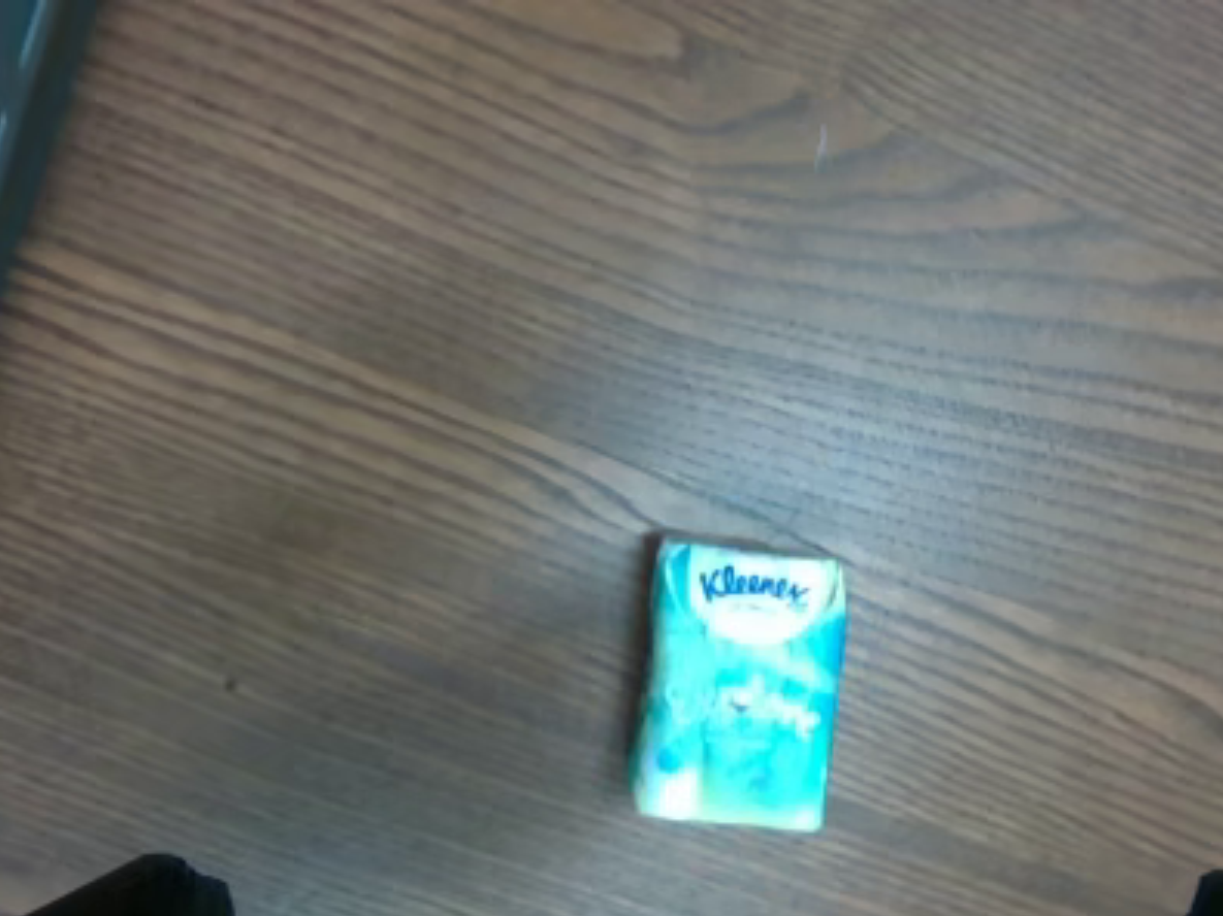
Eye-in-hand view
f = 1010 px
how wide would u say the pale green packet is
I need it in inches.
2.0

From the camera, how far is the pale green packet, in inches?
10.6

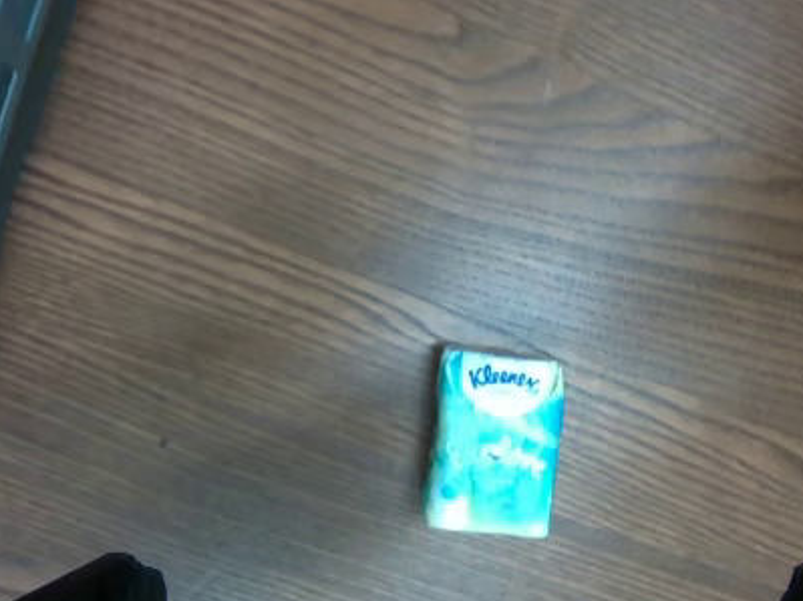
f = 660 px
From the camera, how far is the pale green packet, in inches?
10.6

